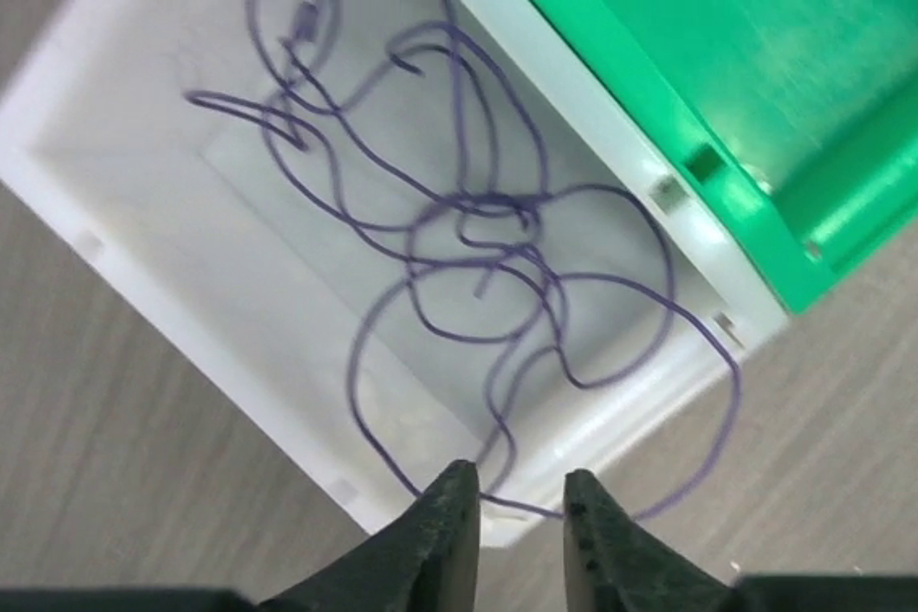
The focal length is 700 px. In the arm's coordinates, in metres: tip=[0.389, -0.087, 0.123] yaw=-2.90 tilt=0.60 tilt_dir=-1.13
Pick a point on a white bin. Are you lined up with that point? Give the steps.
White bin: at (151, 300)
Going straight down, the gripper lands at: (562, 359)
Gap right in the image ≈ -0.097 m
Gap up in the image ≈ 0.032 m
Image right, in the arm's axes = (cos(yaw), sin(yaw)) = (cos(-2.90), sin(-2.90)) = (-0.971, -0.239)
Image up, in the arm's axes = (-sin(yaw), cos(yaw)) = (0.239, -0.971)
Move = gap right * image right + gap up * image up = -0.097 * (-0.971, -0.239) + 0.032 * (0.239, -0.971) = (0.102, -0.008) m
Goal = tip + move = (0.389, -0.087) + (0.102, -0.008) = (0.491, -0.095) m
Length of the move = sqrt(0.102^2 + (-0.008)^2) = 0.102 m
Lined up (within 0.02 m)? 0.102 >= 0.02, so no
